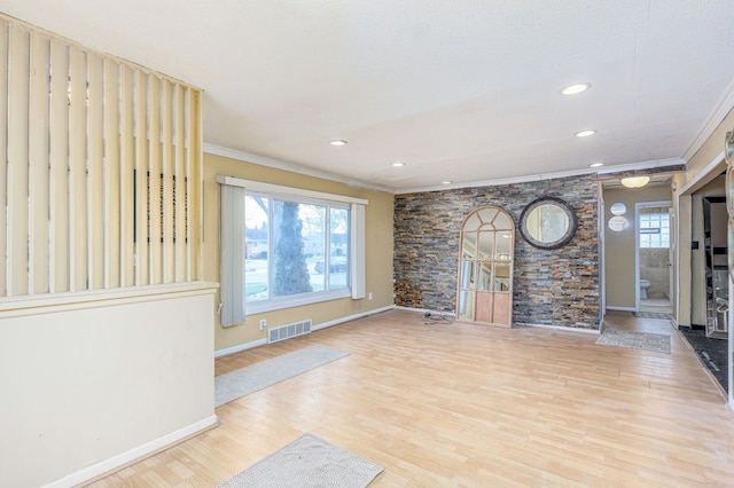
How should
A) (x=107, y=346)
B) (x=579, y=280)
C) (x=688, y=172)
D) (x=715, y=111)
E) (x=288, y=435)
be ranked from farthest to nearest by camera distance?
(x=579, y=280), (x=688, y=172), (x=715, y=111), (x=288, y=435), (x=107, y=346)

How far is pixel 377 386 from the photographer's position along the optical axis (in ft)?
10.4

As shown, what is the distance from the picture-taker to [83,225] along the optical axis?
1.99 metres

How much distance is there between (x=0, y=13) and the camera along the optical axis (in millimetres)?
1676

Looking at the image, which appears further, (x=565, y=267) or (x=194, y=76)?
(x=565, y=267)

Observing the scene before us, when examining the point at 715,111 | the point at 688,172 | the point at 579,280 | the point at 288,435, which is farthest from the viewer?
the point at 579,280

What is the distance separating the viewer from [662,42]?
73.2 inches

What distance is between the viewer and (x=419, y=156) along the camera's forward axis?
4.29m

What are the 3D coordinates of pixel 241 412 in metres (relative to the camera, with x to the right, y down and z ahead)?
(-0.96, 1.29, 2.69)

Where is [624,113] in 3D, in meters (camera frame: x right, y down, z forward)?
(2.11, -1.07, 2.90)

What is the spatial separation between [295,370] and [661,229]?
309 inches

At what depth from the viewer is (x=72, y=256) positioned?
193 cm

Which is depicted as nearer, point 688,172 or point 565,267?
point 688,172

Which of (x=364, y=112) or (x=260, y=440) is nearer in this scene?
(x=260, y=440)

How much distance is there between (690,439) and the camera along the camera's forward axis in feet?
7.50

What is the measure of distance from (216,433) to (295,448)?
0.60m

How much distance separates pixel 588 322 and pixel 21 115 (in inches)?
246

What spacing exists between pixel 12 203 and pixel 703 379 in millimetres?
5306

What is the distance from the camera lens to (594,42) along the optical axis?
1854 mm

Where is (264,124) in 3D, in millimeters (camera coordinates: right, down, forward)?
(-923, -1078, 3178)

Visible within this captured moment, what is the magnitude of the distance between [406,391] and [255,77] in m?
2.71

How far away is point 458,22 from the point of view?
1677 millimetres

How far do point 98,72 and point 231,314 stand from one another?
267 centimetres
